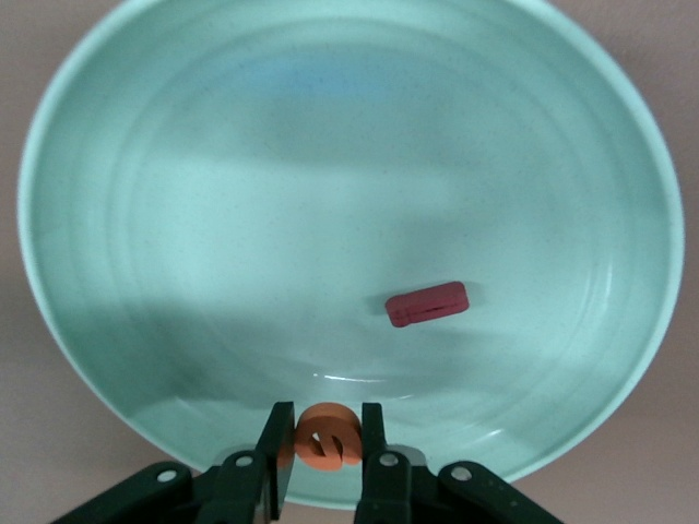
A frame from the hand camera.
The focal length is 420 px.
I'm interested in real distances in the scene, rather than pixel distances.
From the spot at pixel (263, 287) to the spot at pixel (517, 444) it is 115 mm.
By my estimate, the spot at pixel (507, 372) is 160 mm from the camera.
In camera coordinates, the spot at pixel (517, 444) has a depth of 163 mm.
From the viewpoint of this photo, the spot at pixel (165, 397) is 166 mm away.
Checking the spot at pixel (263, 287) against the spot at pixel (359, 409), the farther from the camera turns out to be the spot at pixel (359, 409).
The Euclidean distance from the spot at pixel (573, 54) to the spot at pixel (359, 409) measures 143 mm.
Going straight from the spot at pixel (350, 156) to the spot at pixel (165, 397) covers 119 mm.
